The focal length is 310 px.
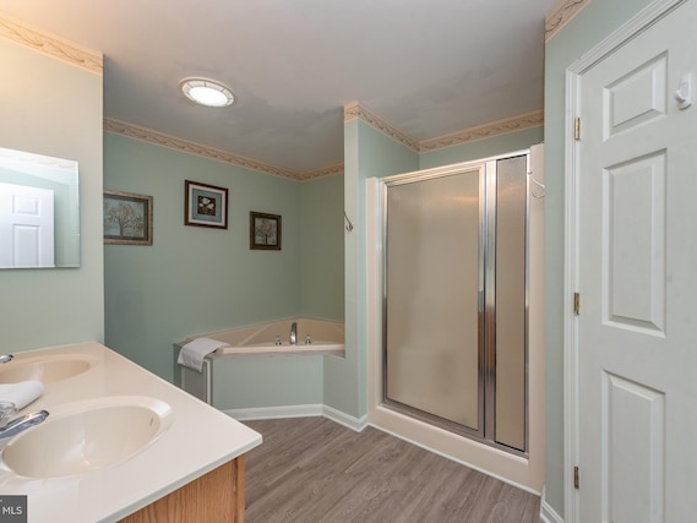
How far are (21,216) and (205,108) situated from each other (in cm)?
131

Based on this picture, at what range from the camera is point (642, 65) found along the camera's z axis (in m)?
1.04

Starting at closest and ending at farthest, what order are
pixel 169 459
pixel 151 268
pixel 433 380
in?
pixel 169 459 → pixel 433 380 → pixel 151 268

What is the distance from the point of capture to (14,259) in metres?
1.27

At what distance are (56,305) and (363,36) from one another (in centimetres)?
197

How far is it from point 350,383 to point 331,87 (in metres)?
2.03

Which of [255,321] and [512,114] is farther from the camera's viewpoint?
[255,321]

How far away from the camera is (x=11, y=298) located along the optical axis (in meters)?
1.28

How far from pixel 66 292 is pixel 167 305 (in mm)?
1241

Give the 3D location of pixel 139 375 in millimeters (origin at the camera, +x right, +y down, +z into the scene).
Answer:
(-746, 404, 1049)

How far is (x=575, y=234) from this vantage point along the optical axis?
1.25 meters

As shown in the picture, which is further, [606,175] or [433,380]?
[433,380]

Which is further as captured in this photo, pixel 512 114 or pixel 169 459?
pixel 512 114

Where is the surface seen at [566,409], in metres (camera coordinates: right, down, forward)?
(0.88, 0.60, 1.29)

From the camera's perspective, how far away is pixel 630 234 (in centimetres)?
107

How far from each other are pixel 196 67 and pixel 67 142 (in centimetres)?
77

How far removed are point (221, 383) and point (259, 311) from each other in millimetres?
1138

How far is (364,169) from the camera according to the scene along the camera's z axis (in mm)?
2250

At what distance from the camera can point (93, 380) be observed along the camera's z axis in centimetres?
101

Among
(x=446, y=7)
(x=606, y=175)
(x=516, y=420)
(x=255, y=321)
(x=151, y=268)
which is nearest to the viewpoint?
(x=606, y=175)

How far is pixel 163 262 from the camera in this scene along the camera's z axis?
2598 mm

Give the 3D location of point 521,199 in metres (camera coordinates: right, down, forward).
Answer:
(0.92, -0.34, 1.70)

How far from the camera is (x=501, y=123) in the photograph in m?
2.47
